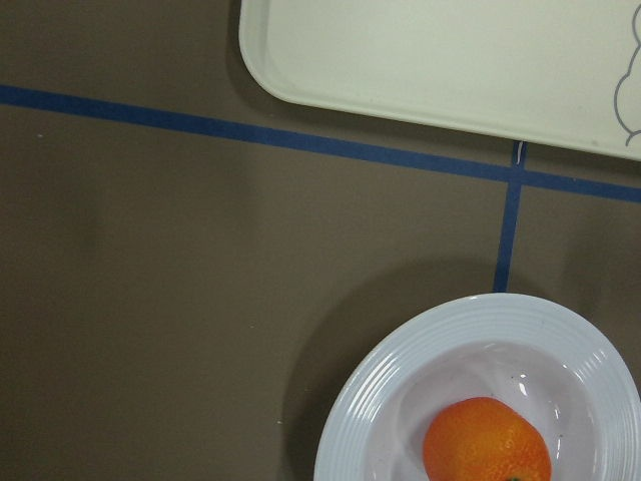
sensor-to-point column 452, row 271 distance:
0.312 meters
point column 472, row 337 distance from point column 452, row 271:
0.050 meters
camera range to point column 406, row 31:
0.292 meters
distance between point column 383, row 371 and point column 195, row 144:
0.175 meters
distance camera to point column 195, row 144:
0.281 meters
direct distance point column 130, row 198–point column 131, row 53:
0.085 meters
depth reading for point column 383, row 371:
0.273 meters
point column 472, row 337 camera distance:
0.280 meters
